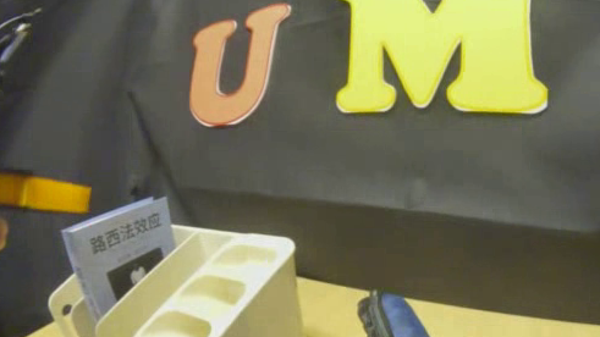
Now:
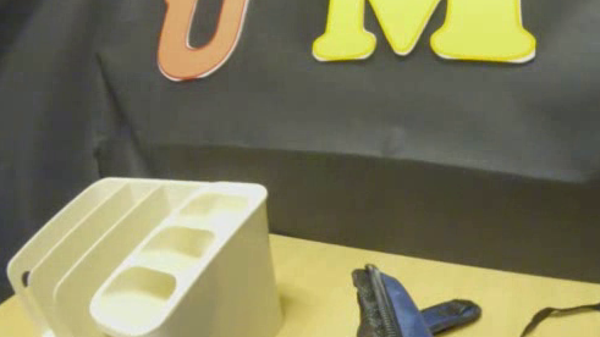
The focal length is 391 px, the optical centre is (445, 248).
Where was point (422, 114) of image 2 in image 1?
[442, 165]
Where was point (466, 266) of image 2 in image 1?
[486, 313]
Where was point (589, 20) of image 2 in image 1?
[598, 66]
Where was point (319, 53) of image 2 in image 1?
[343, 104]
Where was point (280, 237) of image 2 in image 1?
[308, 283]
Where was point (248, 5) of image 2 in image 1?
[273, 53]
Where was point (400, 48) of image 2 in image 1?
[418, 100]
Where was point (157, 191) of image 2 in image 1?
[192, 239]
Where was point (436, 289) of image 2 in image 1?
[457, 336]
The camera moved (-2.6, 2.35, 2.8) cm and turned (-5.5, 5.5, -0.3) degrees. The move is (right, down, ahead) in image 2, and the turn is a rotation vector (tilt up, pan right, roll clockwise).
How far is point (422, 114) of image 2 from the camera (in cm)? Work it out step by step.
In image 1: (442, 165)
Lens distortion: too large to triangulate
Depth by eye ≈ 54.5 cm
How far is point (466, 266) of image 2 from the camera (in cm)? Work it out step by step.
In image 1: (486, 313)
Lens distortion: too large to triangulate
Depth by eye ≈ 65.0 cm
